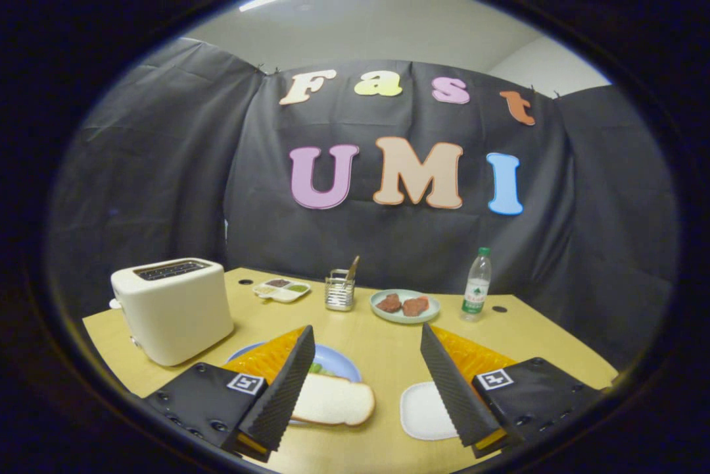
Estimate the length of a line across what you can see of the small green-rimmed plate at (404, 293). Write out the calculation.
Real span: about 19.4 cm
Opposite edges: (370, 304), (440, 309)
Span in the image = sqrt((440 - 370)^2 + (309 - 304)^2) = 70 px
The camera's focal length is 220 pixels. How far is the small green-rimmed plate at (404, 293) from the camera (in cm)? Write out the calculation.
Distance = focal length * real span / span in the image = 220 * 19.4 / 70 = 61.0 cm
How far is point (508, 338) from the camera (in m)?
0.38
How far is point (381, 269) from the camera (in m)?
0.88
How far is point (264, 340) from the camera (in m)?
0.36
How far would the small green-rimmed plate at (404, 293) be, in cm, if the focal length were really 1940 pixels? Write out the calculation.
Distance = focal length * real span / span in the image = 1940 * 19.4 / 70 = 537.7 cm
